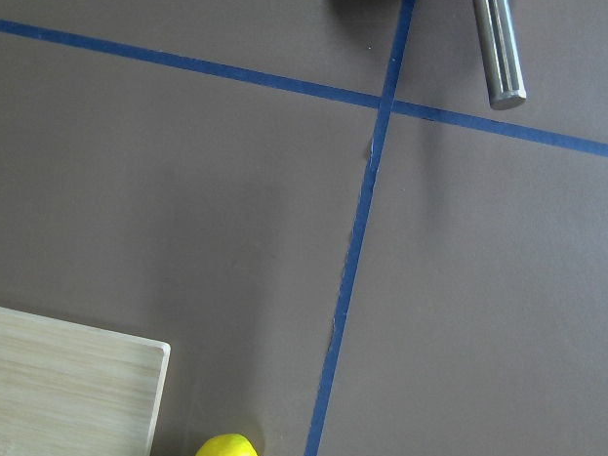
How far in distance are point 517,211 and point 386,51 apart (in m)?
0.168

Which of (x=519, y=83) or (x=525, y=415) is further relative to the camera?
(x=525, y=415)

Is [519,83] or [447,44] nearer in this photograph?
[519,83]

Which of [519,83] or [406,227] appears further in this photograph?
[406,227]

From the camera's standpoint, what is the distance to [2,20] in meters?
0.374

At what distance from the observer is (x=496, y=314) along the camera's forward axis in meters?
0.366

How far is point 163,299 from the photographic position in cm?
37.0

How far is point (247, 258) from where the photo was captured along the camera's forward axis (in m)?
0.369

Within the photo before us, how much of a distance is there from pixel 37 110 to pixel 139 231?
131 mm

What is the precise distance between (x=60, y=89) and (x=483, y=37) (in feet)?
1.068

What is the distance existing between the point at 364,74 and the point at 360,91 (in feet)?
0.046

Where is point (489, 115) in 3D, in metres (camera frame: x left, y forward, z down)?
(-0.151, 0.367, -0.091)

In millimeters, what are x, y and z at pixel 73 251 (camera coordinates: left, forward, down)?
(189, 371, 19)

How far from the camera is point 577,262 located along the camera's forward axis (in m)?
0.366

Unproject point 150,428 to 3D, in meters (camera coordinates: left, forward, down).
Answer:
(0.123, 0.362, 0.160)

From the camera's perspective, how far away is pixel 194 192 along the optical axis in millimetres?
370

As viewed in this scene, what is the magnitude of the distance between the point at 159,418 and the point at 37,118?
0.874 feet

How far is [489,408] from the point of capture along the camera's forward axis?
0.365 m

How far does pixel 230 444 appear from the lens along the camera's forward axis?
1.116 ft

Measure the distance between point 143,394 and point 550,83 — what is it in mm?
415

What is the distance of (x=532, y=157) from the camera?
0.366 meters
